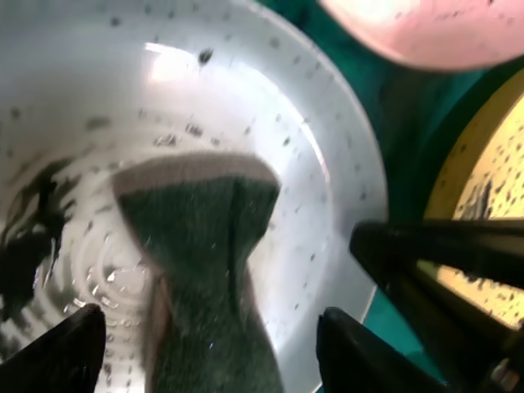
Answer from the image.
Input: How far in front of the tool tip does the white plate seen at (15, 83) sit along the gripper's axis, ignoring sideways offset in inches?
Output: Approx. 1.4 inches
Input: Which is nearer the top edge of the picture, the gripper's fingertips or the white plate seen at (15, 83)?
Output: The white plate seen at (15, 83)
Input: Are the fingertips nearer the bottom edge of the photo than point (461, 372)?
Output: No
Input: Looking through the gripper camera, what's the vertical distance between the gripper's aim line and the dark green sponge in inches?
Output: 1.0 inches up
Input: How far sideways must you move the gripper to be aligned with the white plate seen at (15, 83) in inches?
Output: 2.2 inches left
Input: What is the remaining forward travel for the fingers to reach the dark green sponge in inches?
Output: Approx. 0.9 inches
